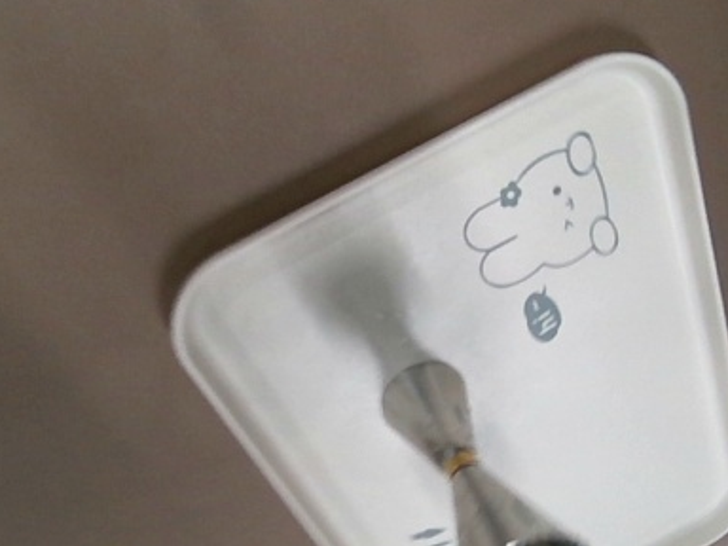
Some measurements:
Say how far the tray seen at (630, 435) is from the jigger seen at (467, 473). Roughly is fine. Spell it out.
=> Fifteen centimetres.
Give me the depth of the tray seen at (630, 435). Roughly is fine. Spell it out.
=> Thirty-eight centimetres.
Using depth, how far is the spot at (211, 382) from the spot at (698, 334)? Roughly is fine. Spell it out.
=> Twenty-three centimetres.
